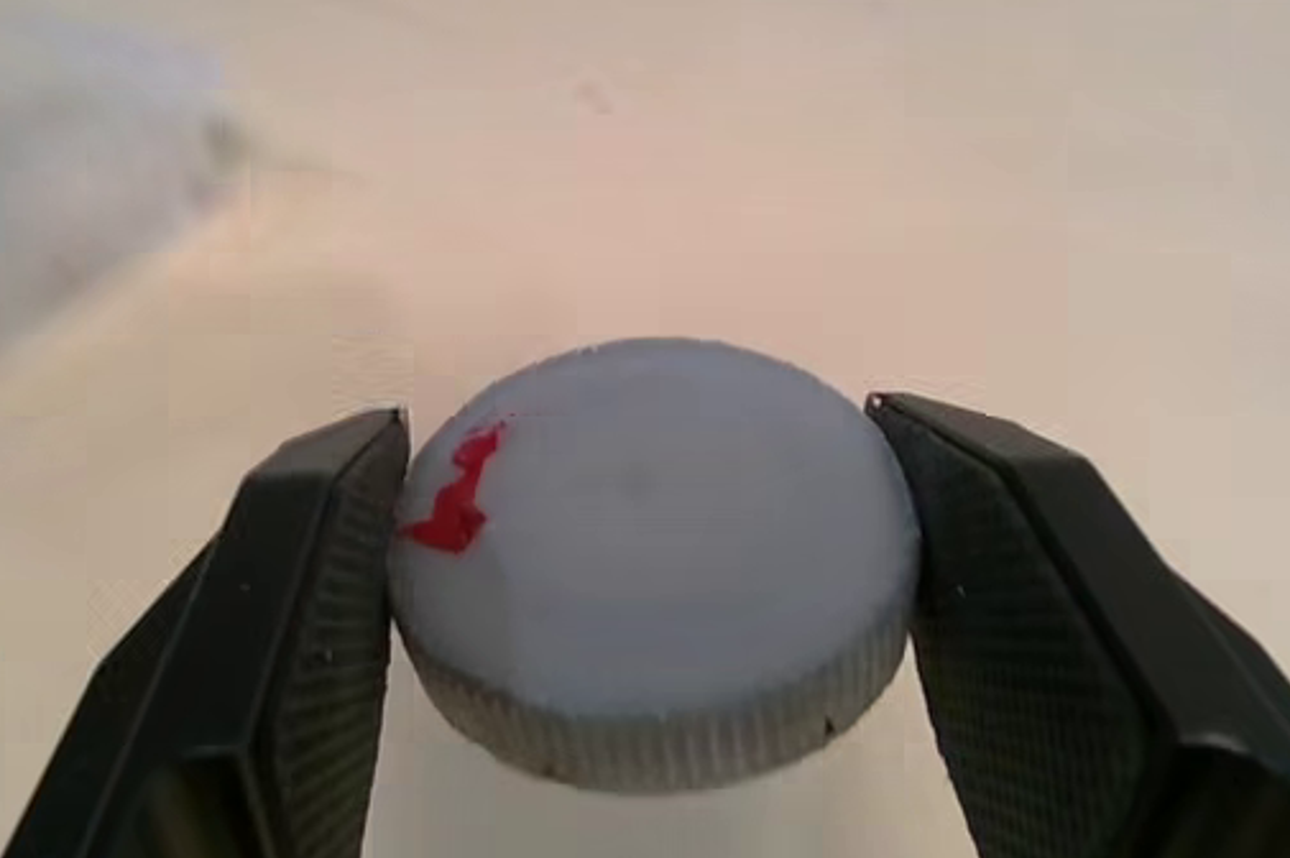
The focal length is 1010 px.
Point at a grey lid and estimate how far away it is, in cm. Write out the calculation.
Location: (657, 552)
Edges: (389, 566), (918, 566)
Apparent size = 918 − 389 = 529 px
Physical size ≈ 4.4 cm
Distance = focal length × physical size ÷ apparent size = 1010 × 4.4 ÷ 529 = 8.4 cm
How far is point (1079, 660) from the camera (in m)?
0.062
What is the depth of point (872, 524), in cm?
8.4
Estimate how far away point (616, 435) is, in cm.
9.5
